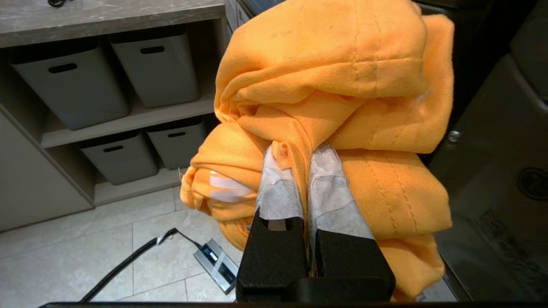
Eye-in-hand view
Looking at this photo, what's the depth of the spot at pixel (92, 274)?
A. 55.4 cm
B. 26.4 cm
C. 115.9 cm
C.
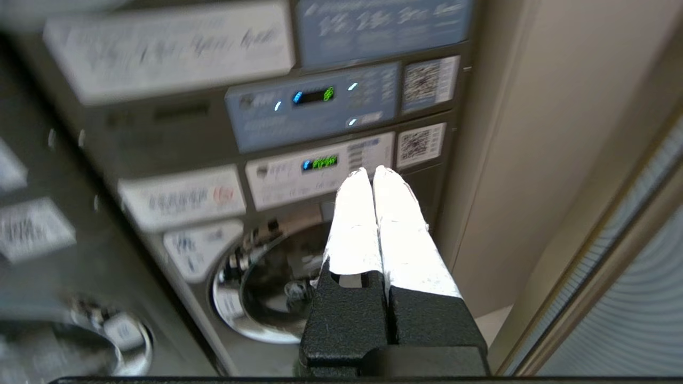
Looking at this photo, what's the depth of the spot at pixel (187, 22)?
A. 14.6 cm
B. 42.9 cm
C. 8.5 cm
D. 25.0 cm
B.
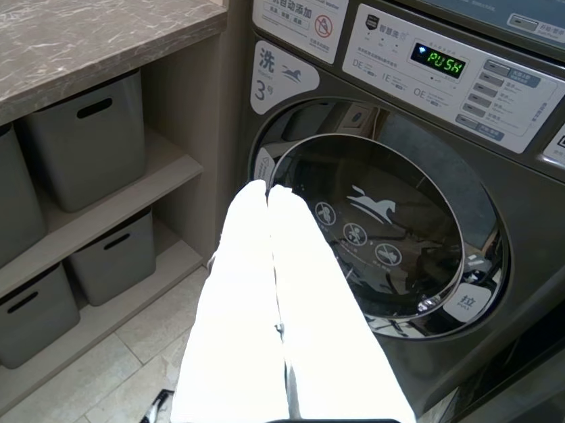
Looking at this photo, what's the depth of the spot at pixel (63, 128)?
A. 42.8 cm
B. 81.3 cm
B.
